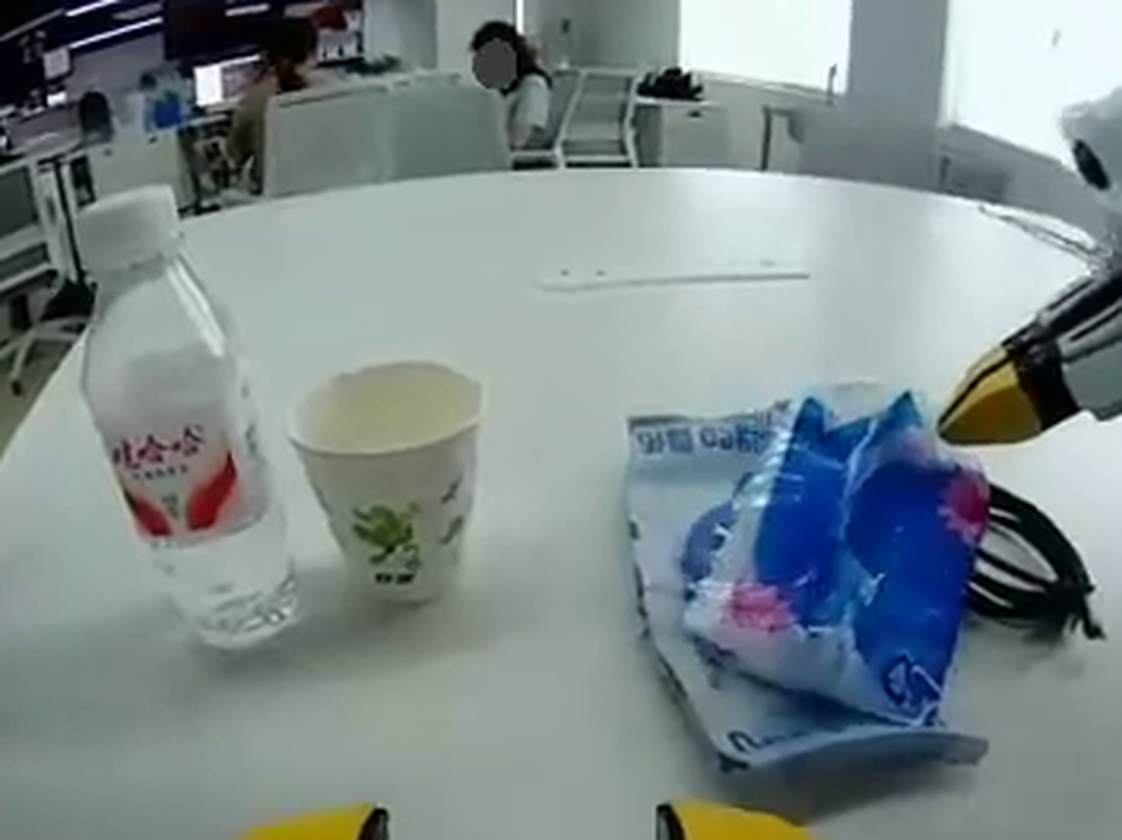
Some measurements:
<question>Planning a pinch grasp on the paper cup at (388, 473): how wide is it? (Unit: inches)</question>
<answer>Around 2.4 in across.</answer>
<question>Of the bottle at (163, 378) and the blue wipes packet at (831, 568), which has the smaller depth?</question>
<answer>the bottle</answer>
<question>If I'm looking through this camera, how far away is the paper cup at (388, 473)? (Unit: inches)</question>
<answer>Approximately 8.9 in.</answer>
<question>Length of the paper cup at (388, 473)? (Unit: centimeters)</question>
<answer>close to 9.5 cm</answer>
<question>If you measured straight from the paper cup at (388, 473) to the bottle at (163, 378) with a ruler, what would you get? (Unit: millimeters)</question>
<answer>My estimate is 83 mm.</answer>
